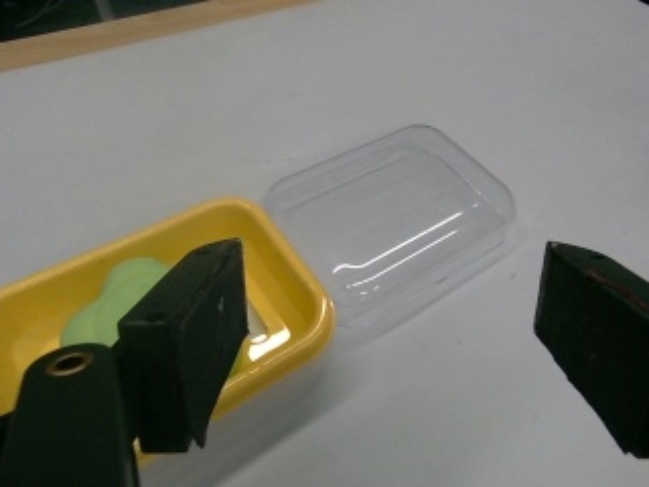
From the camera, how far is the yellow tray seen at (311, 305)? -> Approx. 28.8 cm.
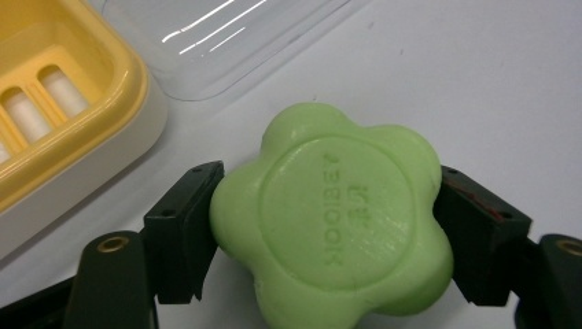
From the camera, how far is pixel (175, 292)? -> Approx. 7.3 cm.
